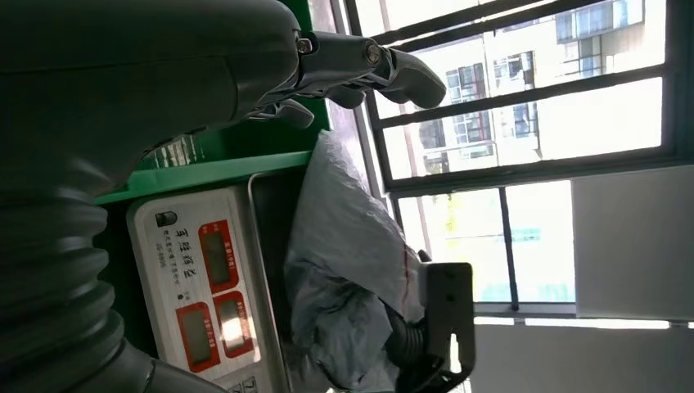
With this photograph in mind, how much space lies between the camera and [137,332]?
0.864 ft

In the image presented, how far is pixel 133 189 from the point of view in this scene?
17.8 centimetres
